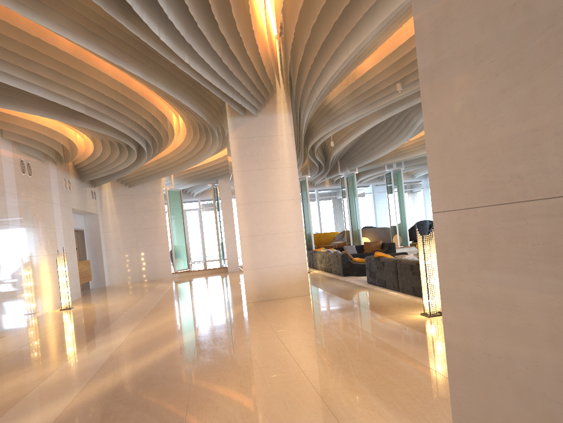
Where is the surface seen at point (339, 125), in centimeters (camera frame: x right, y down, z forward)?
(129, -192, 1124)

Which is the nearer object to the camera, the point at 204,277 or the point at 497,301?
the point at 497,301

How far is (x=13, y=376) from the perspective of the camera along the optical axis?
17.8ft

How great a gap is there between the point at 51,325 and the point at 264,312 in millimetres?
4169

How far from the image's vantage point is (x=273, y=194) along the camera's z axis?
9.64 meters

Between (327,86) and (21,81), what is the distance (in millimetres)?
4504

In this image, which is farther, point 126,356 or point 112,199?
point 112,199

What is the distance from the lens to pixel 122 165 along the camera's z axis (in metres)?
14.3

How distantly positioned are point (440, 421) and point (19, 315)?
924 centimetres

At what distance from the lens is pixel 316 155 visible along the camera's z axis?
16019 millimetres

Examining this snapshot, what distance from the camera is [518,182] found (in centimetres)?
90

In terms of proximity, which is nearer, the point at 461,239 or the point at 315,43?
the point at 461,239

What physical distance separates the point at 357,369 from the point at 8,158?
8983mm

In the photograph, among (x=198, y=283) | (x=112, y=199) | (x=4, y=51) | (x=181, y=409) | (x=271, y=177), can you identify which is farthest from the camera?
(x=112, y=199)

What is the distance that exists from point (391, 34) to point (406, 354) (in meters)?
4.78

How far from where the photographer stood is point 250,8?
20.4 ft

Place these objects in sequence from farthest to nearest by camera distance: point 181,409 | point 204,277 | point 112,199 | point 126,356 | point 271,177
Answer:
point 112,199, point 204,277, point 271,177, point 126,356, point 181,409

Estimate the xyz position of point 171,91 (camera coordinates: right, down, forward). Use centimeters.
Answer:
(-167, -183, 781)

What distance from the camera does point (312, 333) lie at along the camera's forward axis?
5.99 meters

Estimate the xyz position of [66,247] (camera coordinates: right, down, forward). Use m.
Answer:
(-5.78, 0.98, 13.62)

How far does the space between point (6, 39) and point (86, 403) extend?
14.7 feet

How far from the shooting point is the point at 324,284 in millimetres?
11291

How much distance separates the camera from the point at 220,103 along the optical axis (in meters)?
9.88
